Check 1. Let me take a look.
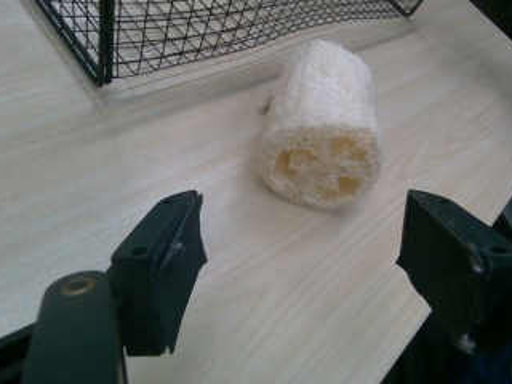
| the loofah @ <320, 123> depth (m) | 0.155 |
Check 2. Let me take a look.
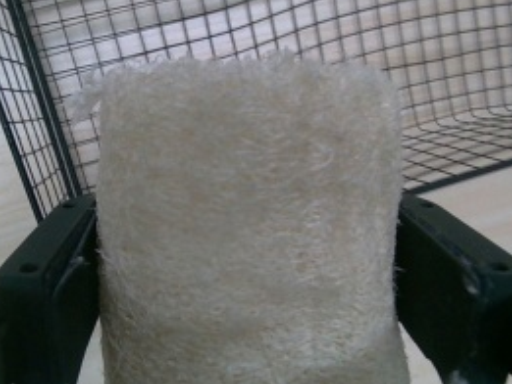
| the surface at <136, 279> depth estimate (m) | 0.073 |
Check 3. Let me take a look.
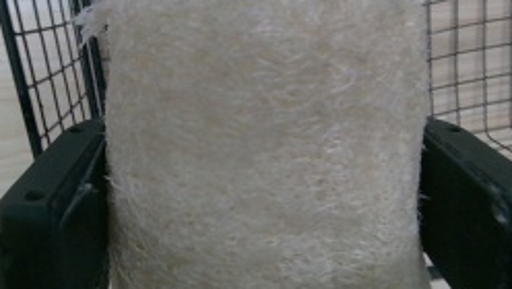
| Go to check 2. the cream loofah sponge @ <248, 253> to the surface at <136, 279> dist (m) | 0.020 |
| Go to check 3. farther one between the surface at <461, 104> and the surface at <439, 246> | surface at <461, 104> |
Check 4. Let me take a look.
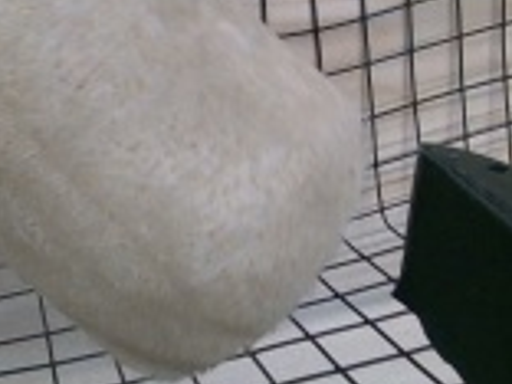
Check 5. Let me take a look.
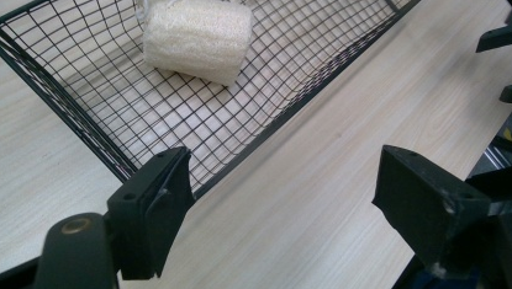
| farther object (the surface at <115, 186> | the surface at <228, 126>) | surface at <228, 126> |
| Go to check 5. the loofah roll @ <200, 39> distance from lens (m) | 0.200 |
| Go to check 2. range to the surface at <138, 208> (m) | 0.072 |
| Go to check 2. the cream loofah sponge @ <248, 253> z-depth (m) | 0.071 |
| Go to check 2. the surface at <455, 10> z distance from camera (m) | 0.281 |
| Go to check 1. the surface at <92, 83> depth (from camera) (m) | 0.195 |
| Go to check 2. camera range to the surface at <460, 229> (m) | 0.084 |
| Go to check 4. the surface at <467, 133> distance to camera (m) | 0.204 |
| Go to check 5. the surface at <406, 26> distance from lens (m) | 0.342 |
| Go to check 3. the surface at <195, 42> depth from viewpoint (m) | 0.069 |
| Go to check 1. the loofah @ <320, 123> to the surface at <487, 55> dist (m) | 0.404 |
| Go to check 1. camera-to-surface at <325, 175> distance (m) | 0.179 |
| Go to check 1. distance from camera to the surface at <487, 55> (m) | 0.425 |
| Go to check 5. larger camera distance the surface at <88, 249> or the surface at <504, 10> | surface at <504, 10> |
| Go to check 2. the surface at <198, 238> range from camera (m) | 0.071 |
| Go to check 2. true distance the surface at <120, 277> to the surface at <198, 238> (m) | 0.017 |
